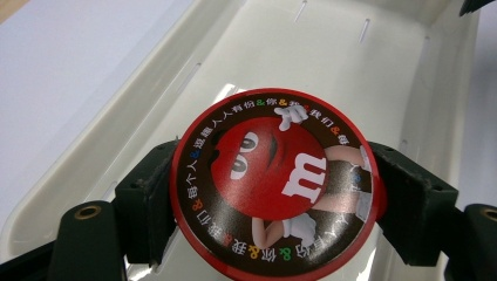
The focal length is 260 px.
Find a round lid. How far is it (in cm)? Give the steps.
Location: (274, 179)
Edge pixels: (170, 184), (379, 184)
Apparent size = 379 - 170 = 209 px
True size: about 5.8 cm
Distance from the camera = focal length * true size / apparent size = 260 * 5.8 / 209 = 7.2 cm
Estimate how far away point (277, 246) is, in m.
0.064
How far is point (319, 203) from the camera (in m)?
0.069
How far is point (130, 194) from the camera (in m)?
0.062
